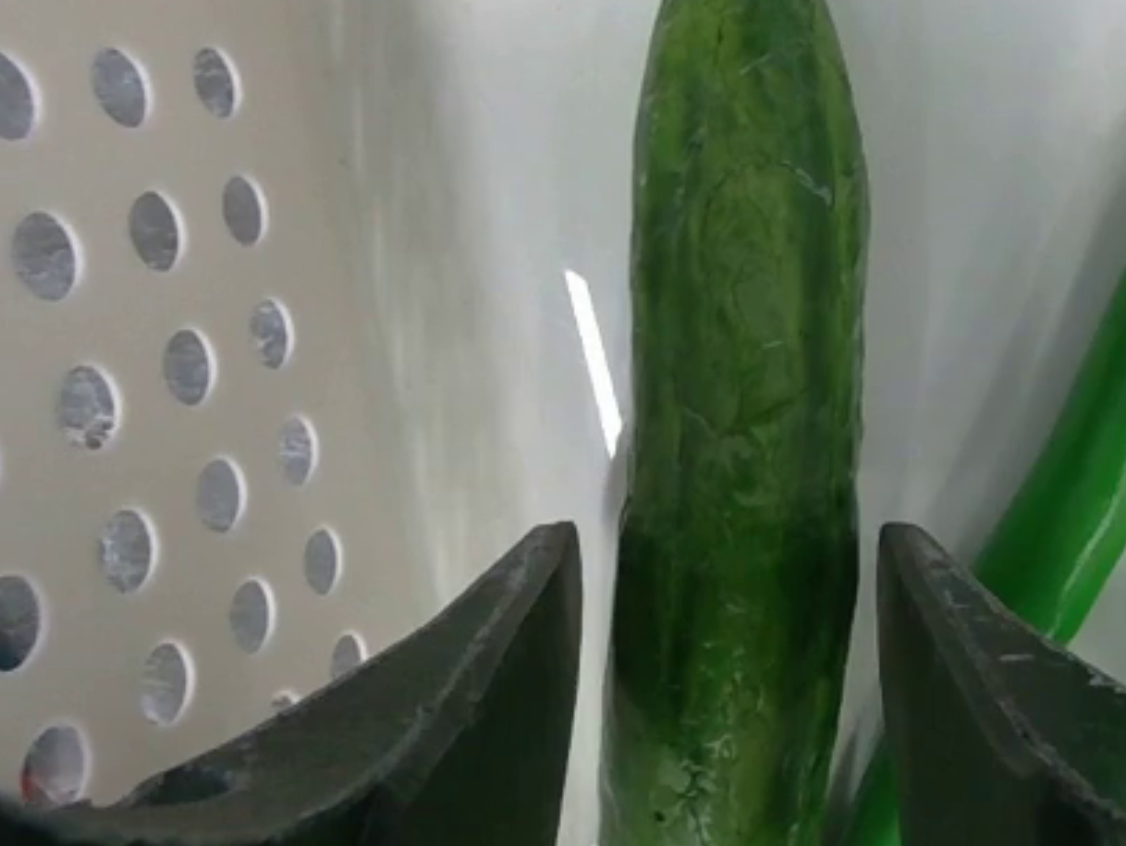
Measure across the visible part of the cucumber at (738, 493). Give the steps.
Actual span ≈ 2.6 cm
Endpoints: (629, 488), (856, 500)
Apparent span = √((856 - 629)² + (500 - 488)²) = 227 px
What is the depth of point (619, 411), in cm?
16.1
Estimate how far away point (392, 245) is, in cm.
15.8
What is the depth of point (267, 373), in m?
0.15
